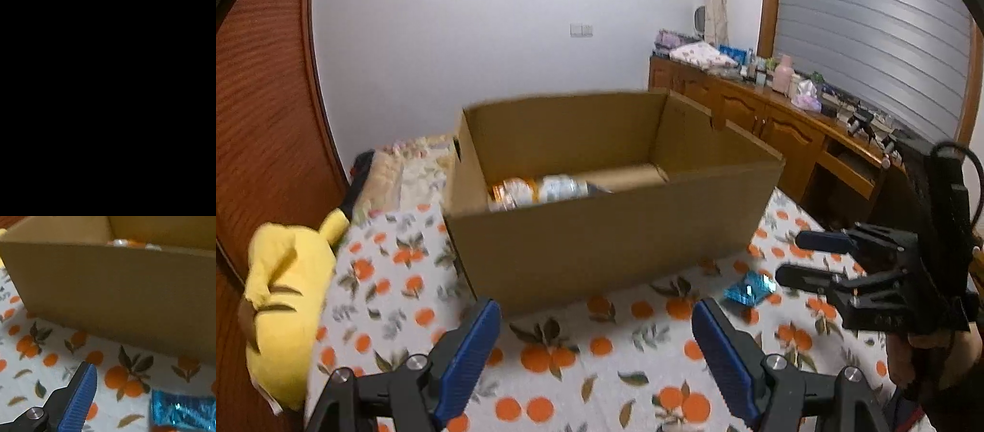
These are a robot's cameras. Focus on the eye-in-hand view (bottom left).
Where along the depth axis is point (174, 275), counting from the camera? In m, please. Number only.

0.160

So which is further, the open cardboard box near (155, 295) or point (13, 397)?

point (13, 397)

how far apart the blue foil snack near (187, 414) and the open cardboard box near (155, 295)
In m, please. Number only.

0.099

